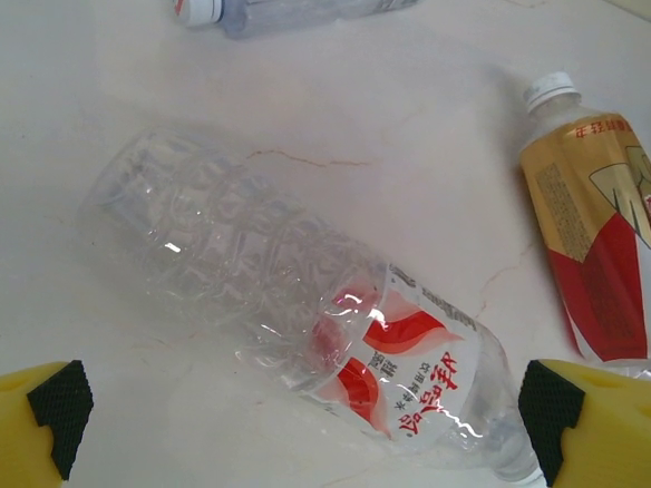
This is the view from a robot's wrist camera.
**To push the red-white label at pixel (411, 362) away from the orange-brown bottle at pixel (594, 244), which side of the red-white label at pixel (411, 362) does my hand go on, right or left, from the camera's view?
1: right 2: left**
1

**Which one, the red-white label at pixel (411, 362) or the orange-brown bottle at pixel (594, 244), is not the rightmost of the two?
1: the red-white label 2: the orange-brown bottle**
1

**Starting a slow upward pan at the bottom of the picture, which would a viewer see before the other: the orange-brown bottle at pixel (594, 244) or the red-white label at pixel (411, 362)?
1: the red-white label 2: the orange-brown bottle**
1

